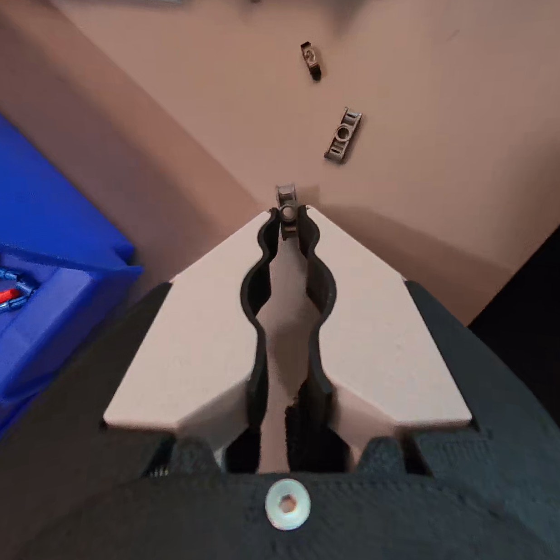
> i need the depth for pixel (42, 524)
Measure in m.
Roughly 0.055 m
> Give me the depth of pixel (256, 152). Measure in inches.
Roughly 6.4 in
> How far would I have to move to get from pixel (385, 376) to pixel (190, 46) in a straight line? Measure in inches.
Roughly 6.6 in
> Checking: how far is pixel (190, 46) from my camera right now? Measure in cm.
Roughly 16.3 cm
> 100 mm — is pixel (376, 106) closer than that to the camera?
No
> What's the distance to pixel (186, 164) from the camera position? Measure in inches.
Roughly 6.6 in
